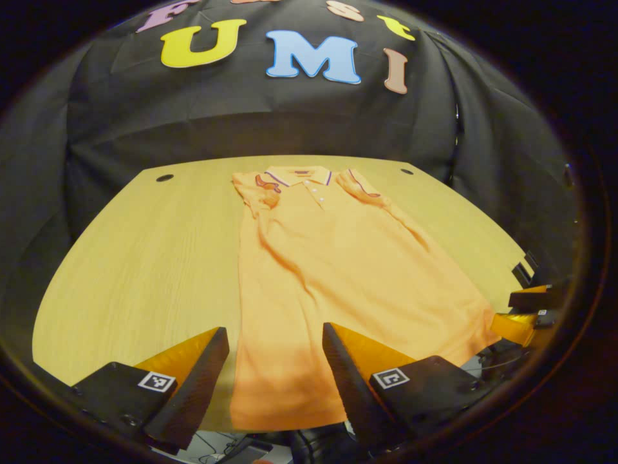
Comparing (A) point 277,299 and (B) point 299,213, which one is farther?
(B) point 299,213

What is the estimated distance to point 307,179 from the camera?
508mm

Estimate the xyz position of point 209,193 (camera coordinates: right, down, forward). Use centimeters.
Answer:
(-22.5, -10.3, 42.6)

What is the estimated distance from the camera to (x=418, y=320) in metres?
0.204

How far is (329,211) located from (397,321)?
0.256 metres

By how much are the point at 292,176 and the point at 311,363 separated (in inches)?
18.71

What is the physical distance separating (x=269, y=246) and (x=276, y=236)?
2.2 cm

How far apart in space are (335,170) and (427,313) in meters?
0.532

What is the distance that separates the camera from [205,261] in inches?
9.99

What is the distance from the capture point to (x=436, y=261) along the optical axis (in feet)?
0.948

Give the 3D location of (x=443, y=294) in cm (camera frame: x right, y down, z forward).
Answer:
(19.7, 9.7, 23.6)

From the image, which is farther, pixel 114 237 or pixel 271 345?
pixel 114 237

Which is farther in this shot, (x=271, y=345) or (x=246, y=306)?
(x=246, y=306)

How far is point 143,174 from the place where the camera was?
0.541m

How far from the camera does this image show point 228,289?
8.74 inches

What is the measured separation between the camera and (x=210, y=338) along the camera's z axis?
107 millimetres

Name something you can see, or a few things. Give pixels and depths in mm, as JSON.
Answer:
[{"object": "wooden table", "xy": [138, 257], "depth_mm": 235}, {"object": "orange polo shirt", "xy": [337, 270], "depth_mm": 257}]

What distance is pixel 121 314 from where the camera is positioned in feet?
0.497
